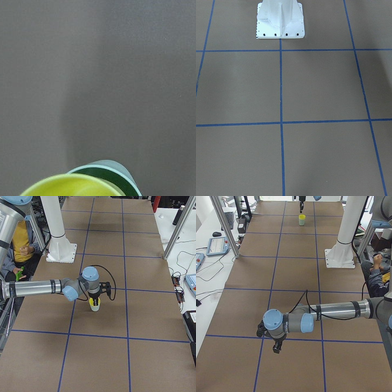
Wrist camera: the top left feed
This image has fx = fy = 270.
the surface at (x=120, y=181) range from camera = 21.5 cm
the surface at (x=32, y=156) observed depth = 30.4 cm
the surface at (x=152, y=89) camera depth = 29.0 cm
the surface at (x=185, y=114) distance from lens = 28.4 cm
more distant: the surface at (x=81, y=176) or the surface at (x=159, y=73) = The surface at (x=159, y=73)
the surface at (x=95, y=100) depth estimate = 29.8 cm
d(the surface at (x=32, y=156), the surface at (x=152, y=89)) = 15.2 cm
